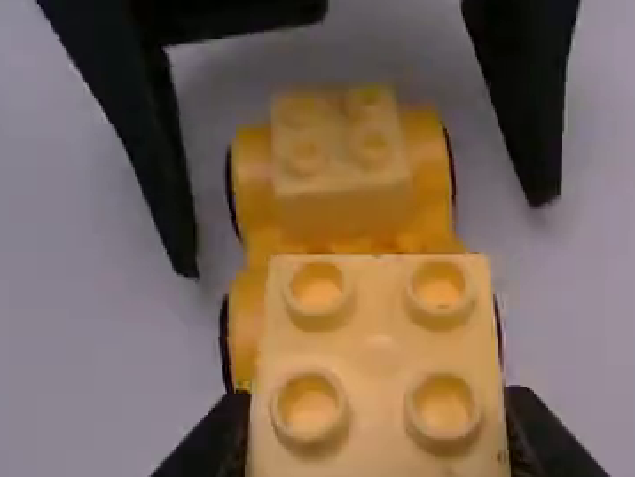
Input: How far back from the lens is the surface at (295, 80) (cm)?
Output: Depth: 24.1 cm.
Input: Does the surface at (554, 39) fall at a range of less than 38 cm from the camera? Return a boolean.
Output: true
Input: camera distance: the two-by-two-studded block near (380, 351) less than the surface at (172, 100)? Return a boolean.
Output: true
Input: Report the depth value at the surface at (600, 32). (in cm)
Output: About 24.1 cm.
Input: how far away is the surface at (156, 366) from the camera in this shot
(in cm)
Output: It's roughly 18.3 cm from the lens.
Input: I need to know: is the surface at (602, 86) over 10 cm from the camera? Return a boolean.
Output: true
